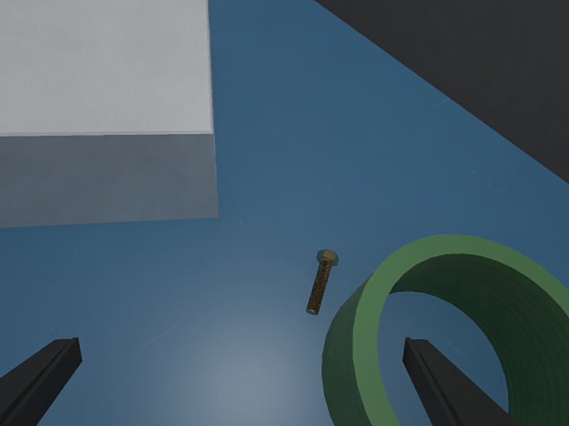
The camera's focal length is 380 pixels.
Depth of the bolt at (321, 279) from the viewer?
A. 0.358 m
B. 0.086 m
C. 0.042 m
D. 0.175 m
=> D. 0.175 m
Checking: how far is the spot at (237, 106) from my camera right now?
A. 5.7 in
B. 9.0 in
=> B. 9.0 in
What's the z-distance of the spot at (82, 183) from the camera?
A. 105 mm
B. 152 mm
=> B. 152 mm
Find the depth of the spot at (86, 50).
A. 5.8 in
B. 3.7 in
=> A. 5.8 in
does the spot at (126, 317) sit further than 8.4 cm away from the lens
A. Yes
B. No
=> A. Yes
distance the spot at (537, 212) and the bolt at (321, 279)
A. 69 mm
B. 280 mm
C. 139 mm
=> C. 139 mm
